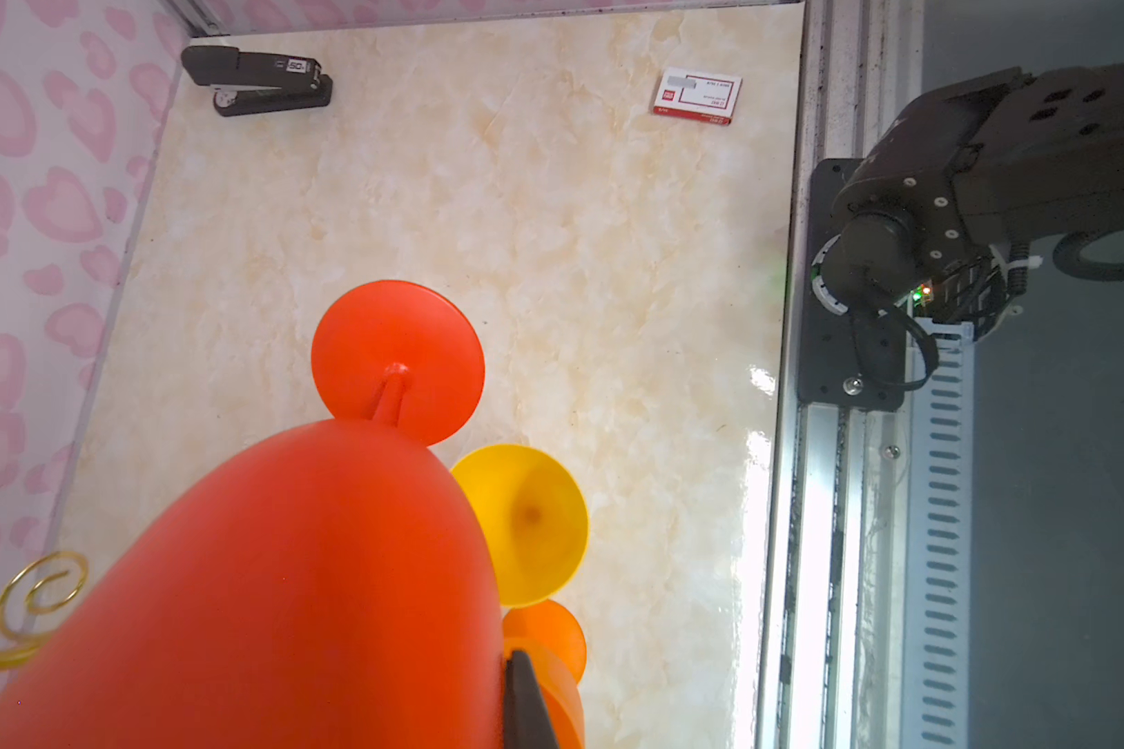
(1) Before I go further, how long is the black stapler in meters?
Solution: 0.150
